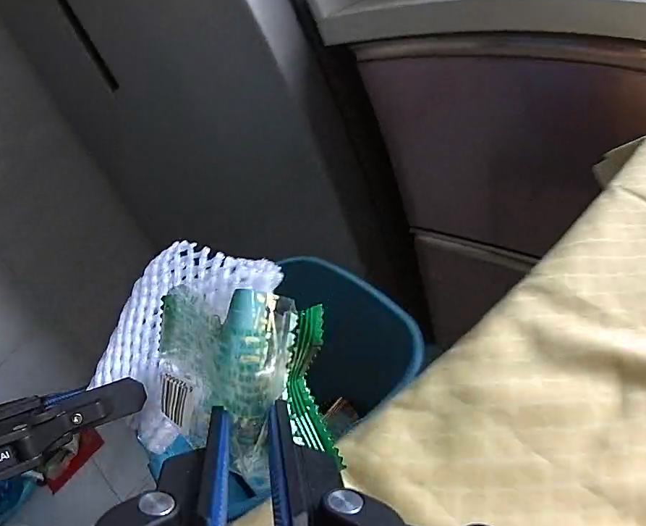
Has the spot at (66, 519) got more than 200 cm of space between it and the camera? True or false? False
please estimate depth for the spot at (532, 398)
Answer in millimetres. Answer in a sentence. From the lens, the spot at (532, 398) is about 166 mm away.
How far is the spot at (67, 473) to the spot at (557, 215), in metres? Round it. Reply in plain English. Straight-line distance, the spot at (67, 473) to the spot at (557, 215): 1.42 m.
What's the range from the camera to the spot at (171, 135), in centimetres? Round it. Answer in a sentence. The spot at (171, 135) has a depth from the camera of 83 cm.
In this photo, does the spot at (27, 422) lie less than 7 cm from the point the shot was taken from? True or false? False
